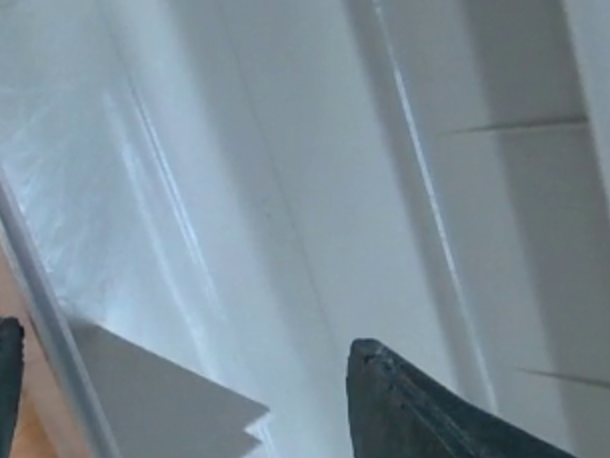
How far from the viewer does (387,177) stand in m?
0.334

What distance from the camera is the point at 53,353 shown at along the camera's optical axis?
0.439 feet

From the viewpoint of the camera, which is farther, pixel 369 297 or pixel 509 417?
pixel 509 417

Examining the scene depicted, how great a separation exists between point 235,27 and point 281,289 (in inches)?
3.88

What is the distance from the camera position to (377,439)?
126 mm

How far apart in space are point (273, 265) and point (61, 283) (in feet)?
0.280

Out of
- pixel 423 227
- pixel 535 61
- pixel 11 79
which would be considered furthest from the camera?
pixel 423 227

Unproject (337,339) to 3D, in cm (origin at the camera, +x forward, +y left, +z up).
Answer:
(32.0, -1.2, -4.4)

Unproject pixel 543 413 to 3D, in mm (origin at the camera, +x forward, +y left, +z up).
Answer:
(352, -101, -79)

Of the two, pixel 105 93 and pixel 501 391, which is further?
pixel 501 391

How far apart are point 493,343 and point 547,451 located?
0.266 meters

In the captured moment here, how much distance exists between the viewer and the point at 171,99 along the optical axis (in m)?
0.264

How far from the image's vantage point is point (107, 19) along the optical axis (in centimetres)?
24.8

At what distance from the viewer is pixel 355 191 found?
12.70 inches

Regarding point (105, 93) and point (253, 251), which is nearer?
point (105, 93)

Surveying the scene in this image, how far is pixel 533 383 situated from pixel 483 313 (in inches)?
1.40

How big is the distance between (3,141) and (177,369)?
0.091 meters

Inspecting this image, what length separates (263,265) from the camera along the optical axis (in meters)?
0.295

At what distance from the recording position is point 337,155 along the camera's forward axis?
0.315 m

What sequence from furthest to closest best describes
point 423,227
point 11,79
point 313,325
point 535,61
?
point 423,227 → point 313,325 → point 535,61 → point 11,79

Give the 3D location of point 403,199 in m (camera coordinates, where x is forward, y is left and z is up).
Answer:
(0.340, -0.040, 0.012)

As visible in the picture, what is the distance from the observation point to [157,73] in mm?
260

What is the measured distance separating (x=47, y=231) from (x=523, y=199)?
0.180m
